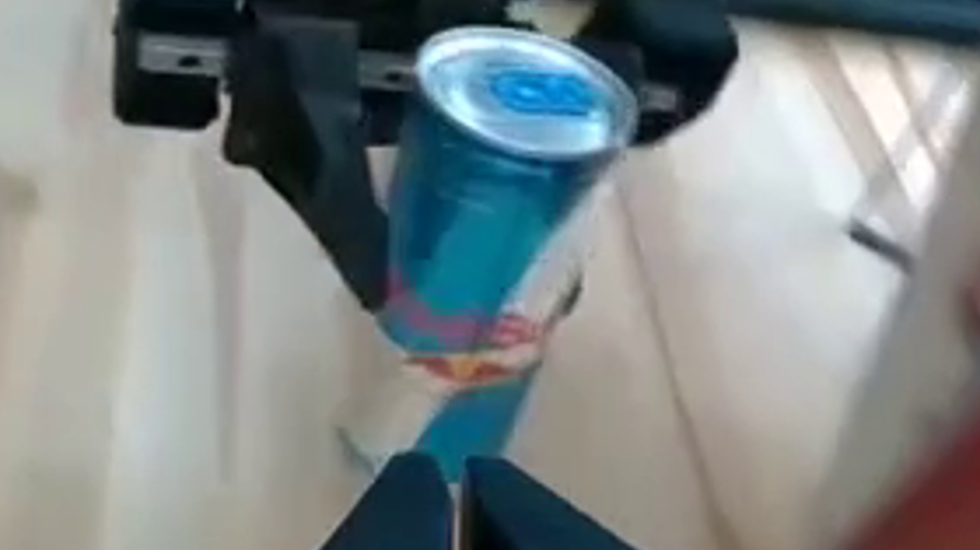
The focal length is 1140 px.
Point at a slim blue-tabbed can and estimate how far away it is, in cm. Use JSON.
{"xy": [526, 113], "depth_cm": 25.6}
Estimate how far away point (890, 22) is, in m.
0.70
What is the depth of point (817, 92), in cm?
65.5
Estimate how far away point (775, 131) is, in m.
0.62
